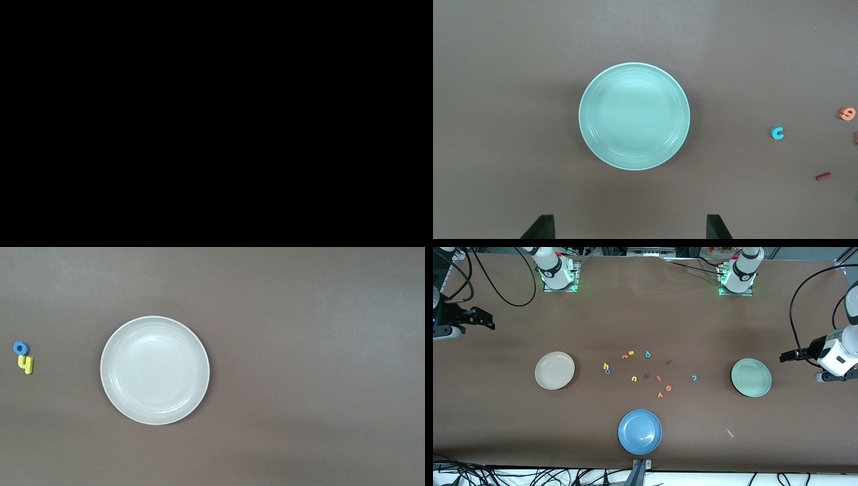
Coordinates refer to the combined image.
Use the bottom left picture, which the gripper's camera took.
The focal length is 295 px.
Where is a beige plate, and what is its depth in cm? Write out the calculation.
Location: (154, 370)
Endpoints: (99, 370), (210, 370)
Apparent size = 210 − 99 = 111 px
Actual size ≈ 20.2 cm
Depth = focal length × actual size / apparent size = 295 × 20.2 / 111 = 53.7 cm
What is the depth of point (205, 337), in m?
0.545
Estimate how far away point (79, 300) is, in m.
0.534
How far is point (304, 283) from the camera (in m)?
0.522
